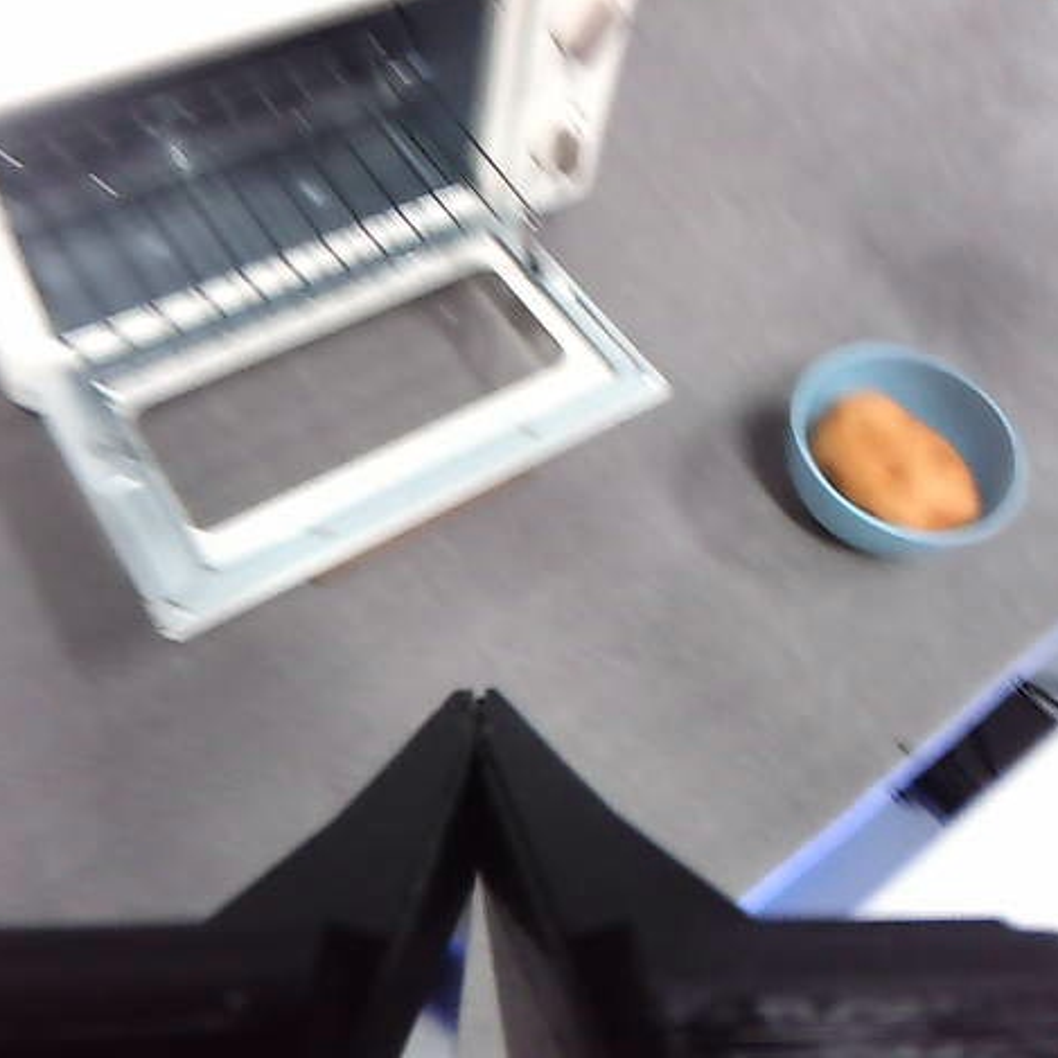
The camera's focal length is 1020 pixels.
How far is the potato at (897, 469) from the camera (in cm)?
51.0
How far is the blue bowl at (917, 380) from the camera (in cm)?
55.0
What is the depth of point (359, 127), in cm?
64.4
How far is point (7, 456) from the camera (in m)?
0.54
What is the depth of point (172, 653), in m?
0.49
